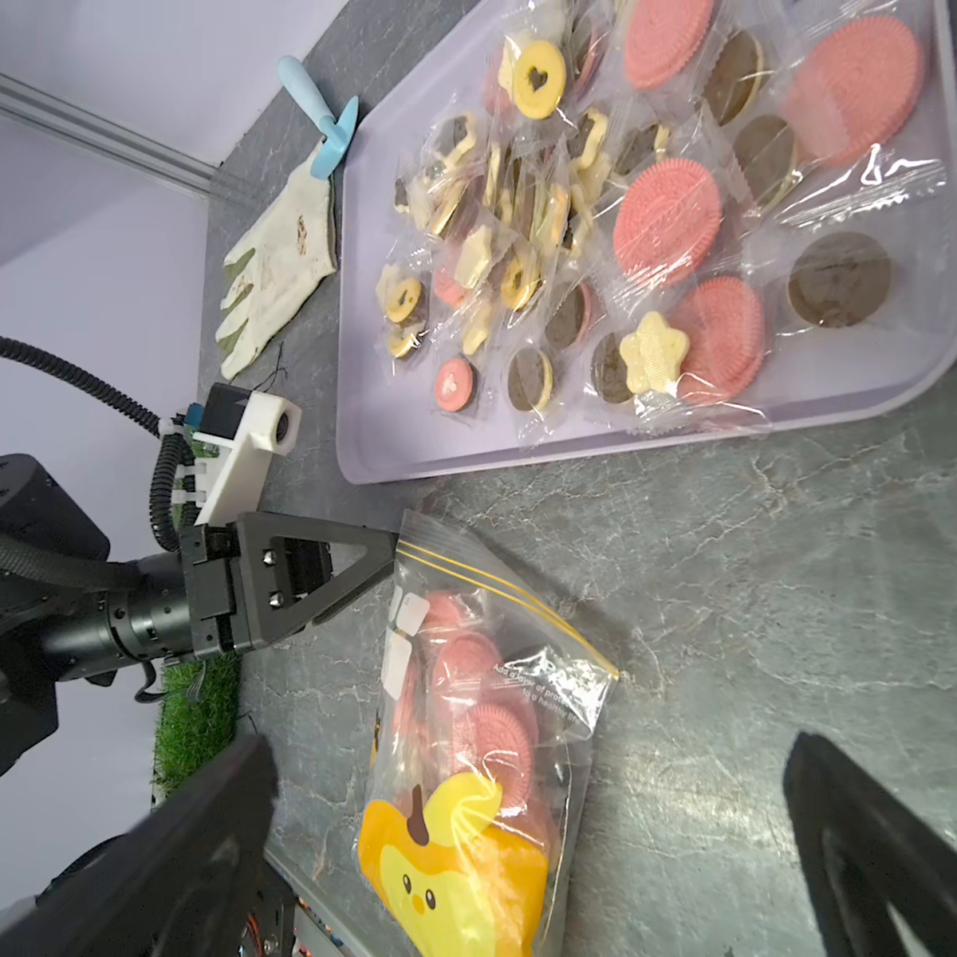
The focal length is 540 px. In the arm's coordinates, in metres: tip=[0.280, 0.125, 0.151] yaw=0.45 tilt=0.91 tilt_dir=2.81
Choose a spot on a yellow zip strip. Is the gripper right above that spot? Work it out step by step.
Yellow zip strip: pixel (534, 606)
Going straight down, the gripper lands at: (785, 651)
Offset right in the picture ≈ -0.122 m
Offset up in the picture ≈ 0.005 m
Picture right, in the arm's axes = (cos(yaw), sin(yaw)) = (cos(0.45), sin(0.45)) = (0.900, 0.435)
Picture up, in the arm's axes = (-sin(yaw), cos(yaw)) = (-0.435, 0.900)
Move = offset right × picture right + offset up × picture up = -0.122 × (0.900, 0.435) + 0.005 × (-0.435, 0.900) = (-0.112, -0.049) m
New position = tip + move = (0.280, 0.125) + (-0.112, -0.049) = (0.168, 0.076) m
Length of the move = √((-0.112)² + (-0.049)²) = 0.122 m
Lined up (within 0.02 m)? 0.122 ≥ 0.02, so no
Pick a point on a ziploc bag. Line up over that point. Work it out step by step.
Ziploc bag: pixel (498, 683)
Going straight down, the gripper lands at: (785, 651)
Offset right in the picture ≈ -0.127 m
Offset up in the picture ≈ -0.029 m
Picture right, in the arm's axes = (cos(yaw), sin(yaw)) = (cos(0.45), sin(0.45)) = (0.900, 0.435)
Picture up, in the arm's axes = (-sin(yaw), cos(yaw)) = (-0.435, 0.900)
Move = offset right × picture right + offset up × picture up = -0.127 × (0.900, 0.435) + (-0.029) × (-0.435, 0.900) = (-0.102, -0.081) m
New position = tip + move = (0.280, 0.125) + (-0.102, -0.081) = (0.178, 0.044) m
Length of the move = √((-0.102)² + (-0.081)²) = 0.130 m
Lined up to begin with (within 0.02 m)? 0.130 ≥ 0.02, so no
